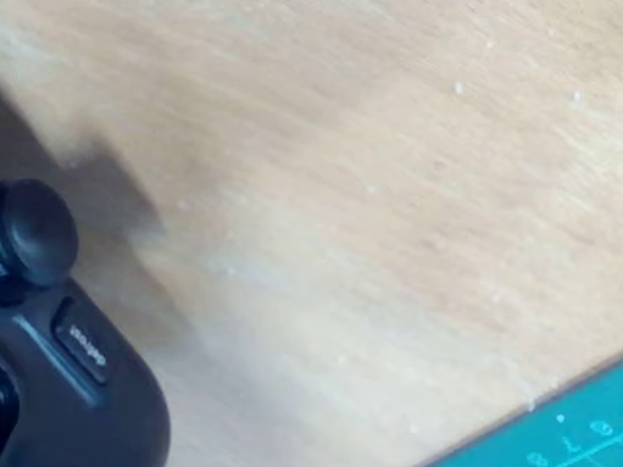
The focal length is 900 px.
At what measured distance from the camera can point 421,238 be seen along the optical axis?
30.2cm

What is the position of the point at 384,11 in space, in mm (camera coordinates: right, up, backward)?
(20, 60, -255)

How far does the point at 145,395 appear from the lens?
30.7 cm

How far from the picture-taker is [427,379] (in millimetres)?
342

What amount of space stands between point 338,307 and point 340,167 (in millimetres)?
60

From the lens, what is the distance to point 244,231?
12.29 inches

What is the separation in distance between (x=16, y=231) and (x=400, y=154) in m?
0.117

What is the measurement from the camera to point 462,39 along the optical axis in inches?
10.12

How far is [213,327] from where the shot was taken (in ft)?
1.129

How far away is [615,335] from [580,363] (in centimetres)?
1.6

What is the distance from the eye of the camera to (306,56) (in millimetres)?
267

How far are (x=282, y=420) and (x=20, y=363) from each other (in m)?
0.141

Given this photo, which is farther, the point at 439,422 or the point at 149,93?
the point at 439,422

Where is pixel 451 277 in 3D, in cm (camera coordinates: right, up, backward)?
(4.5, -1.4, -31.0)

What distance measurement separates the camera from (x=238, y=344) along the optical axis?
13.69 inches

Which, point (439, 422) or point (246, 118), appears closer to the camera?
point (246, 118)

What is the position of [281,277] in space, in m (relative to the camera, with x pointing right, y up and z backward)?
(-0.010, -0.015, -0.322)

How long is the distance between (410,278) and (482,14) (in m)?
0.096

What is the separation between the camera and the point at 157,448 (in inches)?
12.15

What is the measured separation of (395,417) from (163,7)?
182 mm
